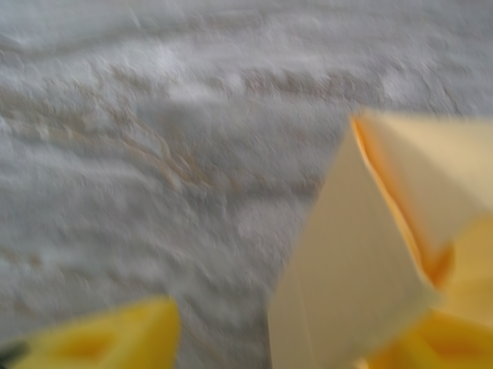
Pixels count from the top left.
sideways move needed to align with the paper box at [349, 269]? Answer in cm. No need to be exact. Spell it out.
right two centimetres
